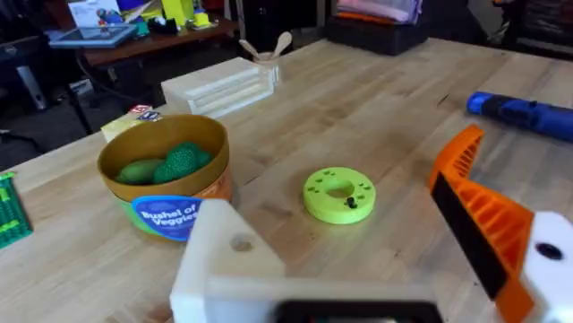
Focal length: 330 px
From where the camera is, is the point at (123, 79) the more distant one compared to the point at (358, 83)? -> yes
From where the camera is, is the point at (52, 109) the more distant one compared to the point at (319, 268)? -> yes
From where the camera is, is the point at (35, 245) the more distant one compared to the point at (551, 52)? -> no
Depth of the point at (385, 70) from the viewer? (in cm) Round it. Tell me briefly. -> Roughly 75cm.
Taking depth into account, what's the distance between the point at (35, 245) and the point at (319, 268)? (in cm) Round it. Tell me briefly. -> About 33cm, straight-line.
